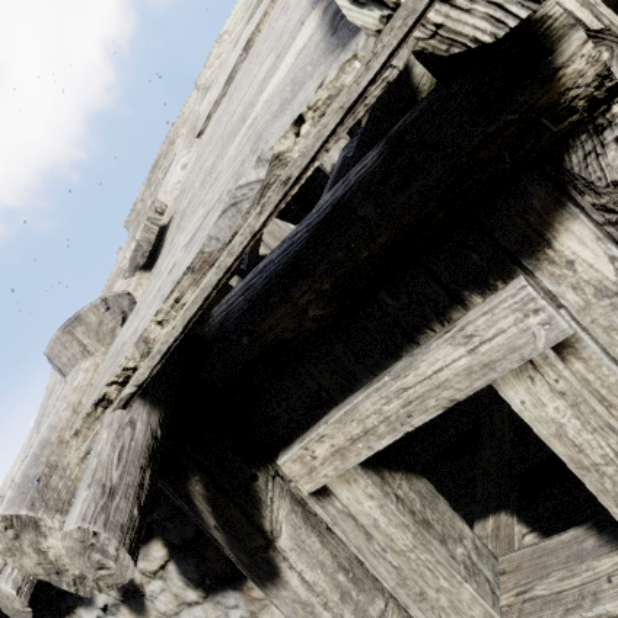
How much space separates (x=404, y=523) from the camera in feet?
6.88

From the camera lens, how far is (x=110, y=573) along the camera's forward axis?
1.31 m

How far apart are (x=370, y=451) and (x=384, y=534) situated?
1.62ft

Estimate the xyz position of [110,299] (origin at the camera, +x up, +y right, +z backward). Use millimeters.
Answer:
(44, -1028, -2340)

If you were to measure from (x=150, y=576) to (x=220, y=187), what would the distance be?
8.33 feet

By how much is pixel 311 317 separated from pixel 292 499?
3.25 ft

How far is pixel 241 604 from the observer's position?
2.53 meters

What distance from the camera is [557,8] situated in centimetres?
139

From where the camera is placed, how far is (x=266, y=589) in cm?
219

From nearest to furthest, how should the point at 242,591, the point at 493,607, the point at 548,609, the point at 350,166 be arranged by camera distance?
the point at 548,609, the point at 493,607, the point at 242,591, the point at 350,166

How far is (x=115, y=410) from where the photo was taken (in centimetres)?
158

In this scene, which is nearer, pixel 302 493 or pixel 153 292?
pixel 153 292

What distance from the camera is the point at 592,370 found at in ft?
5.55

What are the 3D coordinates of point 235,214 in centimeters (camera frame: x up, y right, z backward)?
(25, -20, -125)

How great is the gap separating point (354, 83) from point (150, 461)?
125 cm

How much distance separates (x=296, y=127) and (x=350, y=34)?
0.79 feet

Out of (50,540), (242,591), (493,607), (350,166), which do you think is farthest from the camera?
(350,166)

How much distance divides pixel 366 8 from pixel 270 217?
47cm

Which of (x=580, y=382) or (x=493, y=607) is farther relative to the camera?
(x=493, y=607)

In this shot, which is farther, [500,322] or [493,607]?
[493,607]

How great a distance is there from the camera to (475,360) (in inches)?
67.9

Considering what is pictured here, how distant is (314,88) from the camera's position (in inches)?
43.9

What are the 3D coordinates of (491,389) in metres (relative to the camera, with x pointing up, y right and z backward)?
(-1.09, 2.38, -6.25)
